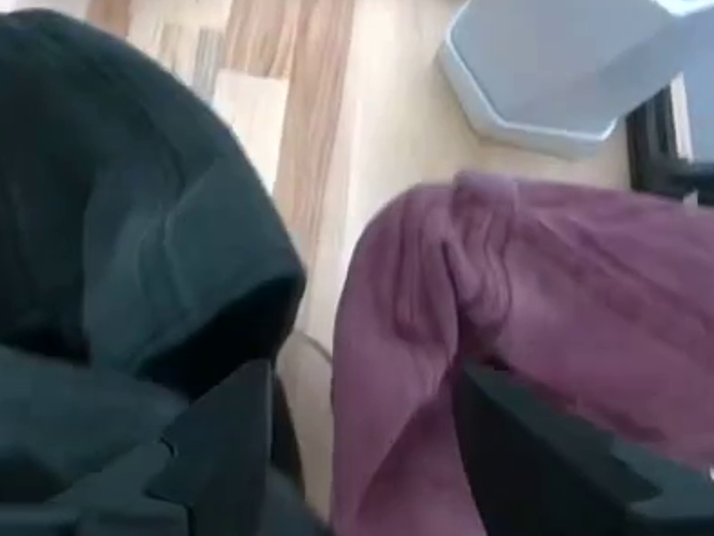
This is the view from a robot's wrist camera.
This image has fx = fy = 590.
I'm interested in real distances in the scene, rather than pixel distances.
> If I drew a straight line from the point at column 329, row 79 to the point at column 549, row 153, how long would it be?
roughly 14.5 centimeters
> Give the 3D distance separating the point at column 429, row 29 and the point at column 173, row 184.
roughly 30.3 centimeters
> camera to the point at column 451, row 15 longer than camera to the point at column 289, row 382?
yes
